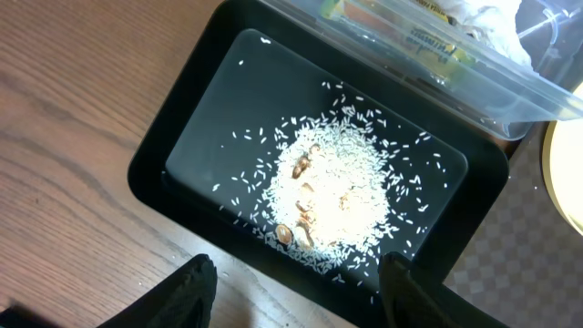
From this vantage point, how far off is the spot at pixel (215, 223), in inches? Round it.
11
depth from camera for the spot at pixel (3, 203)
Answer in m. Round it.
0.28
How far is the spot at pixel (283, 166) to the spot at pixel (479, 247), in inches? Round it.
8
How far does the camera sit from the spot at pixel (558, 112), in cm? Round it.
19
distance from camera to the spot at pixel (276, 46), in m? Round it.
0.27
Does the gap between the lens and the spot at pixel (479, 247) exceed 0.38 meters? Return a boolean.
false
